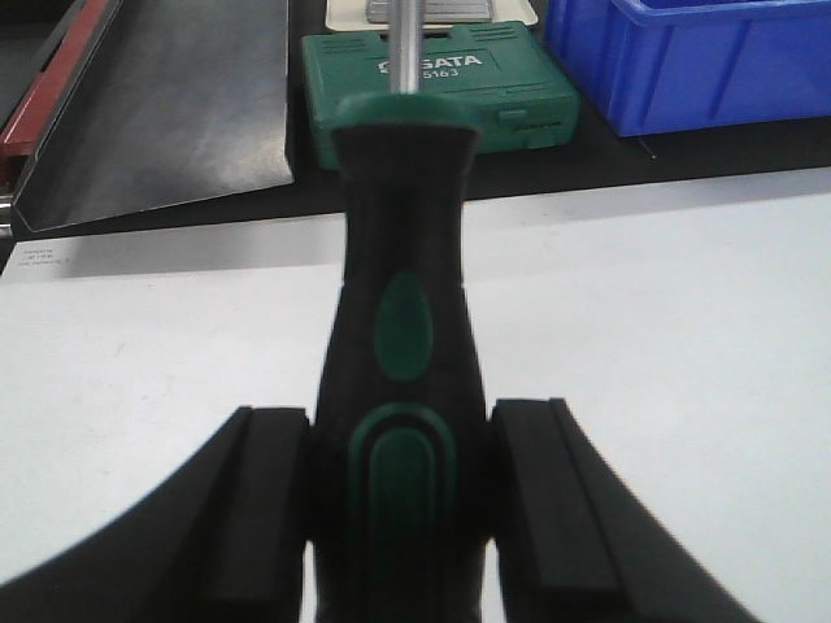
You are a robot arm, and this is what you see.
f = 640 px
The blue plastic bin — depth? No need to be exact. The depth is 800 millimeters.
